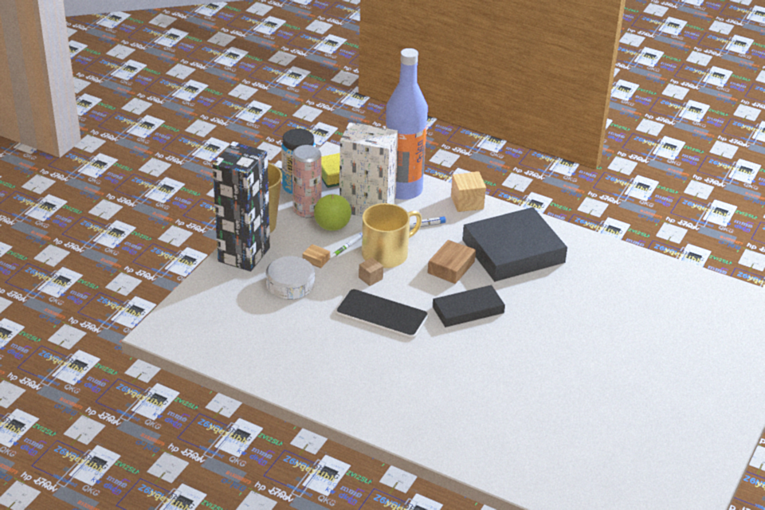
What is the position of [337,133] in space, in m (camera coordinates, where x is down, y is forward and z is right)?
(-0.376, 4.398, -0.139)

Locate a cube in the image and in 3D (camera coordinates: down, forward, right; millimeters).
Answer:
(370, 272), at (30, 2491, -20)

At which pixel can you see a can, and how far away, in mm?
[290,277], 2467 mm

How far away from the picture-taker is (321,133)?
4396mm

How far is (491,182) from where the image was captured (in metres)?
4.22

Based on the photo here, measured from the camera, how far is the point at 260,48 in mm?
4781

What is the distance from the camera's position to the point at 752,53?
4842mm

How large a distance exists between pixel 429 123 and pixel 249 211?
207.1cm

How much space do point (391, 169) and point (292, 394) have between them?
1.710 feet

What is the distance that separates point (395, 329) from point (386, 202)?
0.31 metres

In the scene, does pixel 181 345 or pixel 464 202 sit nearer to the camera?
pixel 181 345

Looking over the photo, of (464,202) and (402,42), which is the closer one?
(464,202)

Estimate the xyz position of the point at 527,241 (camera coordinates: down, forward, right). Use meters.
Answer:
(-0.024, 2.559, 0.262)

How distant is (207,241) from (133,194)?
0.32 m

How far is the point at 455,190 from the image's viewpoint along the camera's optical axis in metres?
2.68

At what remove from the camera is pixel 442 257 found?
8.296ft

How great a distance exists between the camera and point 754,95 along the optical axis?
4.64 m

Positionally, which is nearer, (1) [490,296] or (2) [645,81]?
(1) [490,296]

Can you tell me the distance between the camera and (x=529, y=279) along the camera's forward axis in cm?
253.6
